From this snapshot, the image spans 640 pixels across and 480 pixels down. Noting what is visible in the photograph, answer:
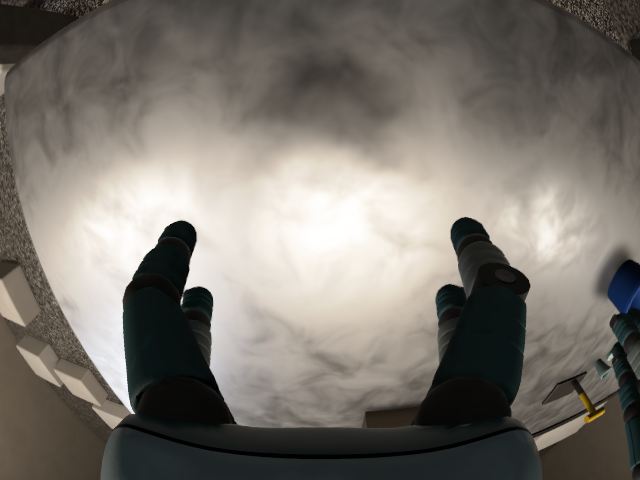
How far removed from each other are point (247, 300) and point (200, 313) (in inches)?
6.29

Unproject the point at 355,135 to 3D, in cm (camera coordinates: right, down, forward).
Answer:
(2.7, -8.1, 20.3)

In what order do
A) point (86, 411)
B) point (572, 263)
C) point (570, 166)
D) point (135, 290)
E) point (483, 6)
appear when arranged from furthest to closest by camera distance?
1. point (86, 411)
2. point (572, 263)
3. point (570, 166)
4. point (483, 6)
5. point (135, 290)

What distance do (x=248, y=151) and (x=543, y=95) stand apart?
27.5 centimetres

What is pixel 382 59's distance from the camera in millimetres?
176

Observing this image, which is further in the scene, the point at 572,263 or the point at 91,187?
the point at 572,263

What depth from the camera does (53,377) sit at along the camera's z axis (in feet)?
5.202

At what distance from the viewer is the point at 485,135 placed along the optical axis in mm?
197

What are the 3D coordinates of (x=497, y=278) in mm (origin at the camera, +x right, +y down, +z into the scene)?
(51, 11, 68)

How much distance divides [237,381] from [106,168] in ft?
1.009

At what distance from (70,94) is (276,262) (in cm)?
28.8

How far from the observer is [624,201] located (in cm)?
20.9

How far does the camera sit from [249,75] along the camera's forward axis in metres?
0.183

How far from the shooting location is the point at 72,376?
5.153 feet

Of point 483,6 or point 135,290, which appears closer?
point 135,290

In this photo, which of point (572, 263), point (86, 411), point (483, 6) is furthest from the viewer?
point (86, 411)

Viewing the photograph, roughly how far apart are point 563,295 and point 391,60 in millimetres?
361

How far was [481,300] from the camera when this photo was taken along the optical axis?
0.202 ft

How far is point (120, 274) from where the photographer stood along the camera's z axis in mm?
265

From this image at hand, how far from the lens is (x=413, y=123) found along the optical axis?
0.647 ft

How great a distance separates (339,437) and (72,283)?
1.406 feet

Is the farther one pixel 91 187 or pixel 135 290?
pixel 91 187

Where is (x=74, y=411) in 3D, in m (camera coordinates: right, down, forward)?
(-3.662, 2.558, 2.404)
